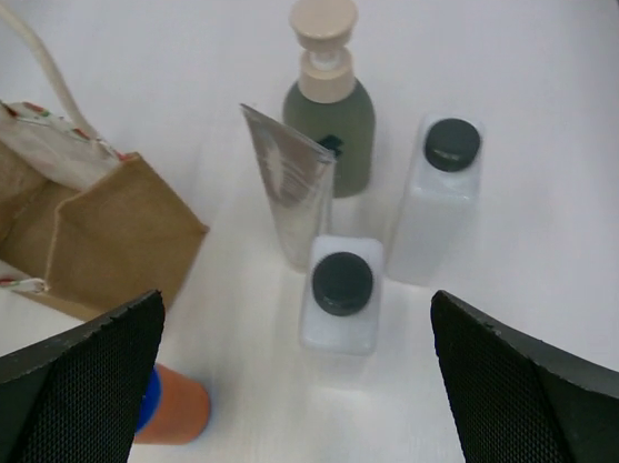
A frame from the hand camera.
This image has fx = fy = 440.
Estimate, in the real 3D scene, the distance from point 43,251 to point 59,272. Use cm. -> 20.5 cm
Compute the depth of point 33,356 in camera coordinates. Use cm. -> 8.6 cm
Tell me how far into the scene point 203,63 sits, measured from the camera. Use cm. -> 58.4 cm
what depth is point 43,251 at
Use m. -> 0.464 m
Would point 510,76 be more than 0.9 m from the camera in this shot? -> no
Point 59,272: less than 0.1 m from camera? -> no
